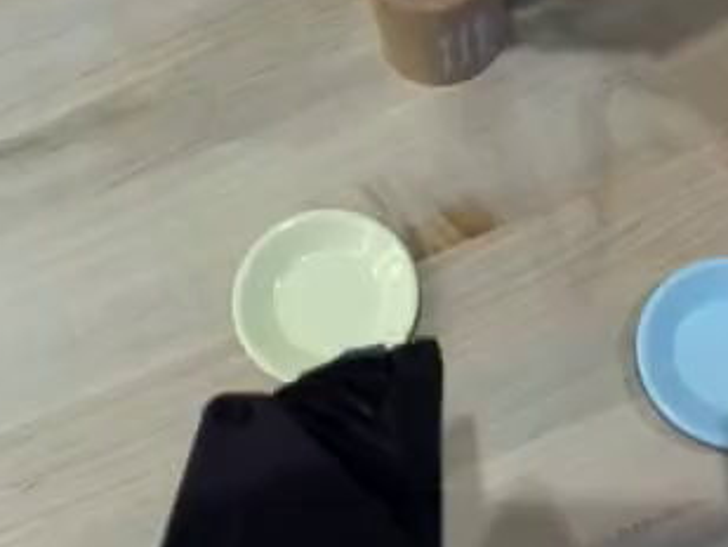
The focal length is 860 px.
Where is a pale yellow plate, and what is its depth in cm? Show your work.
Position in the image: (323, 286)
Edges: (234, 317), (410, 257)
Size in pixels = sqrt((410 - 234)^2 + (317 - 257)^2) = 186 px
Physical size: about 7.9 cm
Distance = focal length * physical size / size in pixels = 860 * 7.9 / 186 = 36.5 cm
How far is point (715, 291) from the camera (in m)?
0.36
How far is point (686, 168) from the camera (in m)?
0.38
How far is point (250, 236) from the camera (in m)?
0.39
